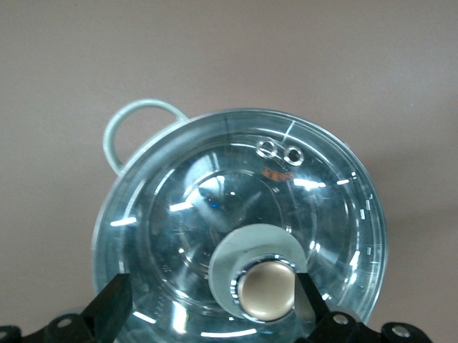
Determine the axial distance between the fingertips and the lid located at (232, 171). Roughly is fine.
It's 6 centimetres.

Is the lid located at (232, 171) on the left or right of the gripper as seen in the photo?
I'm going with right.

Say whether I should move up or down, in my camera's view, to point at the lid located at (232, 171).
Shift up, then it points at the lid located at (232, 171).

